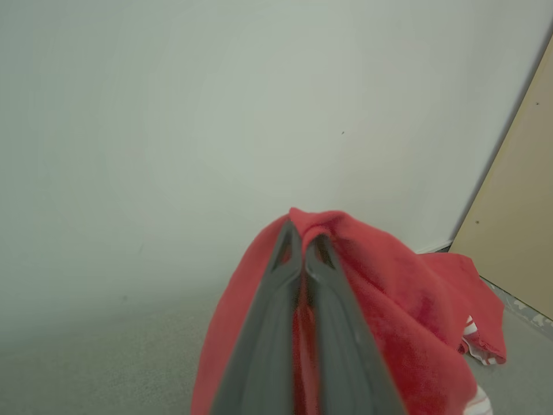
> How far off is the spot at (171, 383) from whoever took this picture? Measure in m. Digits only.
0.246
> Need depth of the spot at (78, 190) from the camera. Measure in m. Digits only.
0.369
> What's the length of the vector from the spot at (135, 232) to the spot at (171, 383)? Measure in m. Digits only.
0.254
